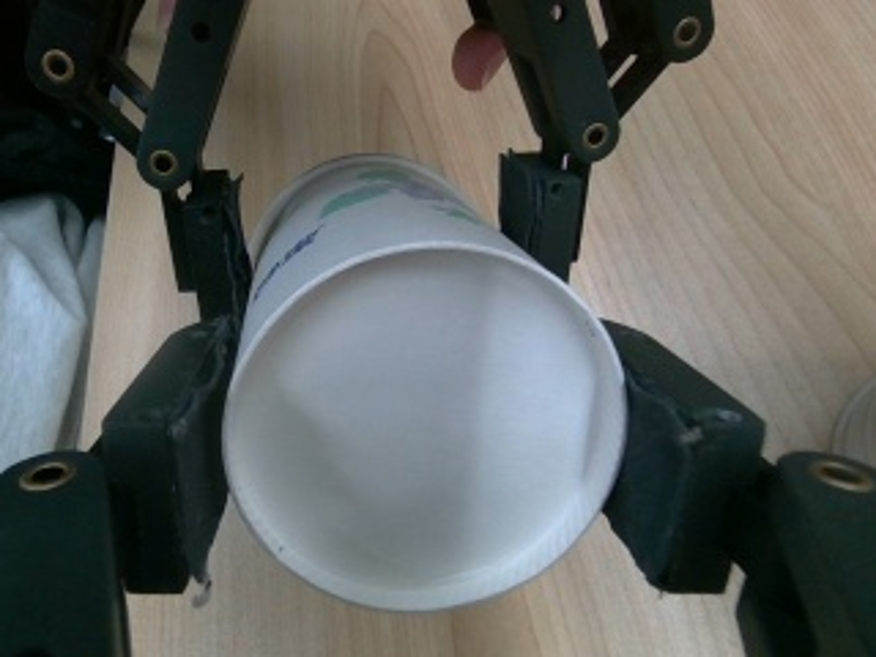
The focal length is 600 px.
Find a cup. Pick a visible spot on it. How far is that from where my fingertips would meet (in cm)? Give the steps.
Where the fingertips would meet: pixel (401, 362), depth ≈ 11.2 cm
Cup: pixel (425, 414), depth ≈ 7.4 cm
Forward = object depth - fingertip depth = 7.4 - 11.2 = -3.8 cm
Right of the fingertips ≈ 0.0 cm
Down from the fingertips ≈ 0.4 cm
Straight-line distance = √(forward² + right² + down²) = √((-3.8)² + 0.0² + 0.4²) = 3.8 cm
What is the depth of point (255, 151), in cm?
25.3
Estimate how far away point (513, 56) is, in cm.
11.6
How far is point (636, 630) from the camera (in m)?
0.15
